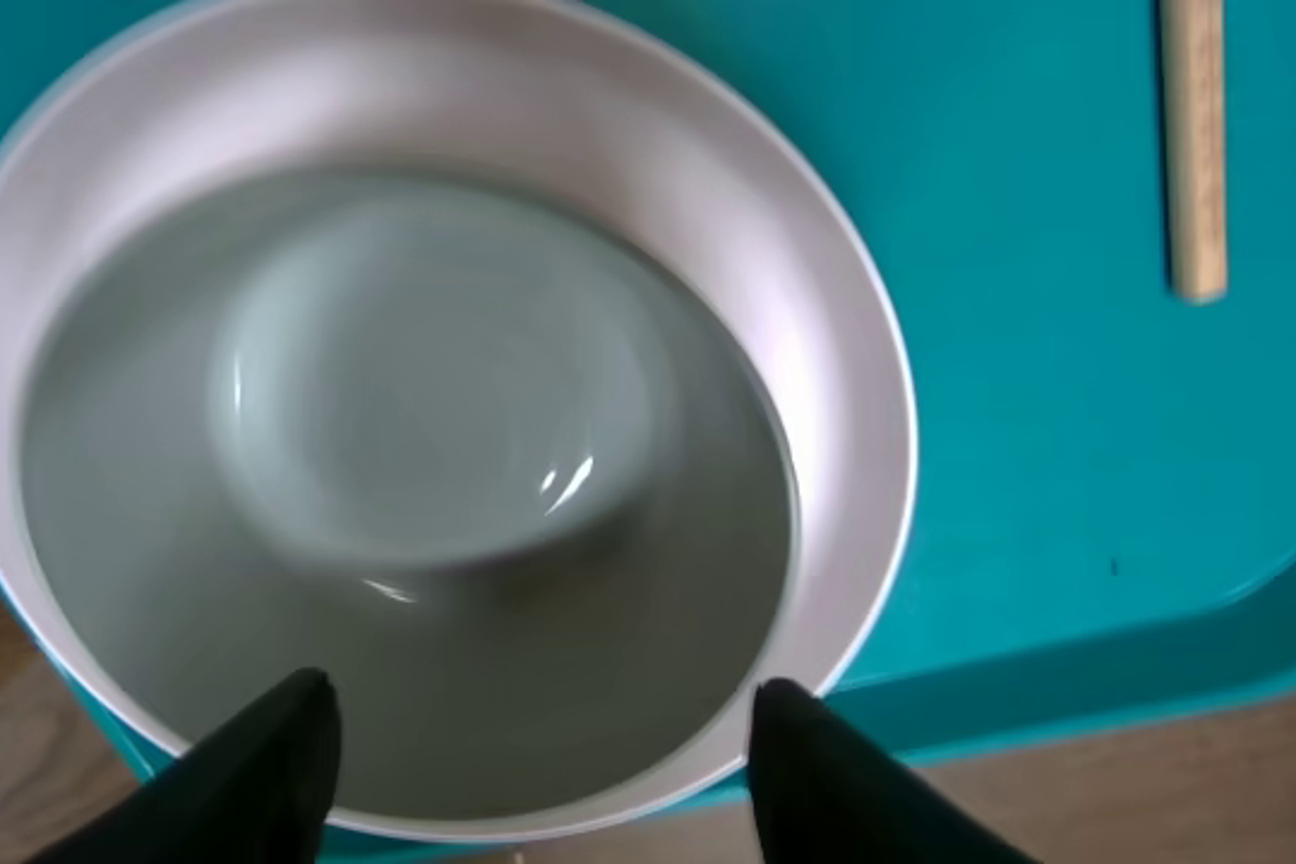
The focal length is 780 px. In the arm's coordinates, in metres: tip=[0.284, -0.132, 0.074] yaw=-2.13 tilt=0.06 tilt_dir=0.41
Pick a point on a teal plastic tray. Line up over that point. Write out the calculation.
Teal plastic tray: pixel (1102, 603)
Going straight down, the gripper lands at: (560, 444)
Gap right in the image ≈ 0.128 m
Gap up in the image ≈ -0.038 m
Image right, in the arm's axes = (cos(yaw), sin(yaw)) = (cos(-2.13), sin(-2.13)) = (-0.531, -0.848)
Image up, in the arm's axes = (-sin(yaw), cos(yaw)) = (0.848, -0.531)
Move = gap right × image right + gap up × image up = 0.128 × (-0.531, -0.848) + (-0.038) × (0.848, -0.531) = (-0.100, -0.088) m
New position = tip + move = (0.284, -0.132) + (-0.100, -0.088) = (0.184, -0.220) m
Distance to move = √((-0.100)² + (-0.088)²) = 0.133 m
Lined up to begin with (within 0.02 m)? 0.133 ≥ 0.02, so no
